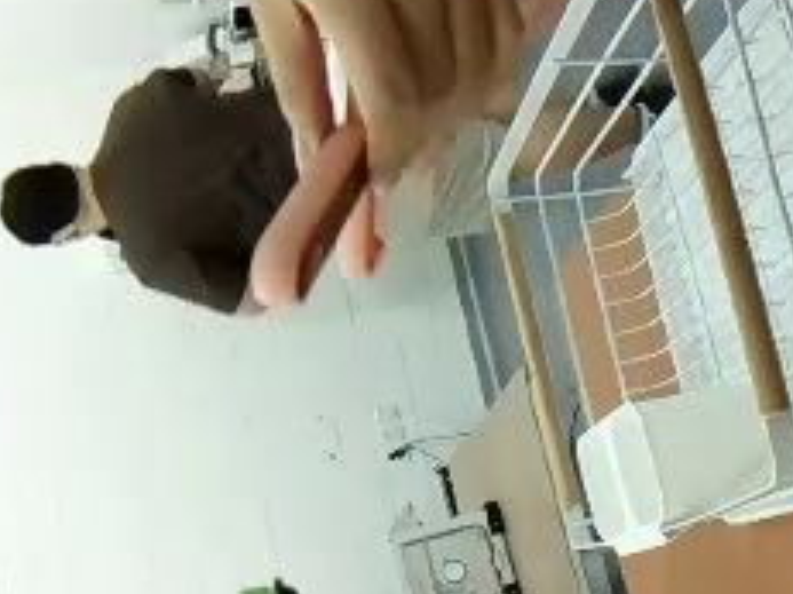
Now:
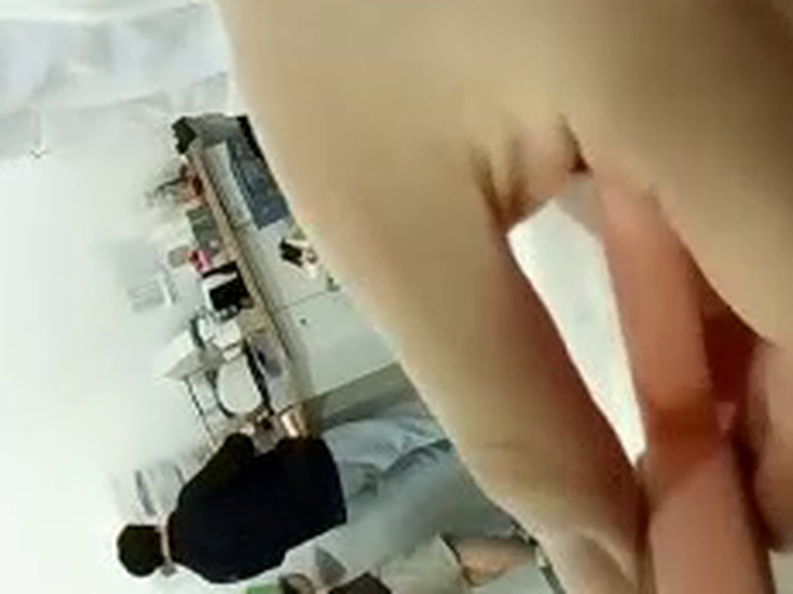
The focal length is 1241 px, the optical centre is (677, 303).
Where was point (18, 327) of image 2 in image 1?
out of view
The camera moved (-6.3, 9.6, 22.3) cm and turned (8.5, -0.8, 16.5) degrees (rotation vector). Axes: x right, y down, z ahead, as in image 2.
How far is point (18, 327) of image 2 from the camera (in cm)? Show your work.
Same point in image 1: out of view, so can't triangulate
Depth ≈ 460.1 cm
